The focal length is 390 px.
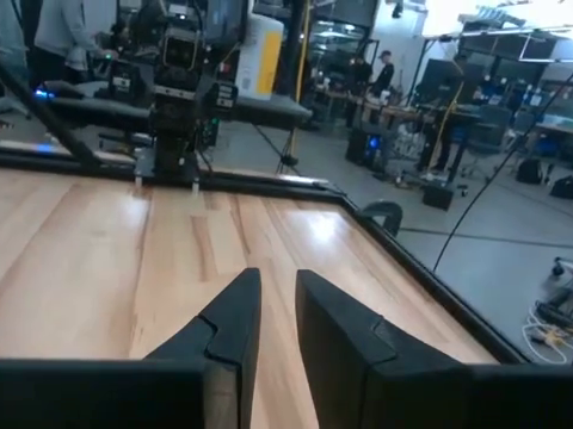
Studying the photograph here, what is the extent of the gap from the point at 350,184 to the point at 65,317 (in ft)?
12.98

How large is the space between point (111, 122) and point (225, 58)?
0.37m

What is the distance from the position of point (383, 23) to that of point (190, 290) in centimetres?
524.7

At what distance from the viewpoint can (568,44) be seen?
4645 millimetres

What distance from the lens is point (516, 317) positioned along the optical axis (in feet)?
7.84

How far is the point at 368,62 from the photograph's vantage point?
16.516ft

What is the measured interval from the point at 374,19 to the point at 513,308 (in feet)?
12.53

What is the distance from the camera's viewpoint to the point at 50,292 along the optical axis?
1.224 ft

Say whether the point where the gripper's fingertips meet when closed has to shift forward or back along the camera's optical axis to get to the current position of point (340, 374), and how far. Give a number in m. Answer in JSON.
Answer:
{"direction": "back", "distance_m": 0.038}

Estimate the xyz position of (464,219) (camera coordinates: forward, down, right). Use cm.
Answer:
(396.6, 5.3, 173.6)

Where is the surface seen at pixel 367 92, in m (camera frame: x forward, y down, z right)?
(5.046, -1.559, 1.011)

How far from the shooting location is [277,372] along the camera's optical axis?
35.0 centimetres

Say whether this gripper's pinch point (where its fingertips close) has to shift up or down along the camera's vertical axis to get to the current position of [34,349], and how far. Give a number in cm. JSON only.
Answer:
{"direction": "down", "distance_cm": 9.5}

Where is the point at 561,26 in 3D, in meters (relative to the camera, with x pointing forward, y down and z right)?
(4.535, -2.064, 3.002)

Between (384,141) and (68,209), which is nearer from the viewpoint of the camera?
(68,209)

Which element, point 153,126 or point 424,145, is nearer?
point 153,126

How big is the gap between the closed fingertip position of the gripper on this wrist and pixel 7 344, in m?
0.32

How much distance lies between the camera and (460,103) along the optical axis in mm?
4385

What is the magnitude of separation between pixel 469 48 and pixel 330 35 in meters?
1.66

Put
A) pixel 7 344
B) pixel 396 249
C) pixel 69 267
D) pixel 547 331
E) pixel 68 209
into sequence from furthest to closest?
pixel 547 331
pixel 396 249
pixel 68 209
pixel 69 267
pixel 7 344

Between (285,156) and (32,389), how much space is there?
138.8cm

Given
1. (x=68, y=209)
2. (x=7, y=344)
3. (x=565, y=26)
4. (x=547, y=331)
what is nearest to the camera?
(x=7, y=344)

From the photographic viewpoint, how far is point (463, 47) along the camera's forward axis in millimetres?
4658

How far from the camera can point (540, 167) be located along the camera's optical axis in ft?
17.81

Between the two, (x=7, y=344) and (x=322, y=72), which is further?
(x=322, y=72)

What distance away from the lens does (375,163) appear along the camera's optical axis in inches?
186.88

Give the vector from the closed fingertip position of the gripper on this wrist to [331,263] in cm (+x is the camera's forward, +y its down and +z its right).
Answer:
(46.8, 5.4, 6.4)
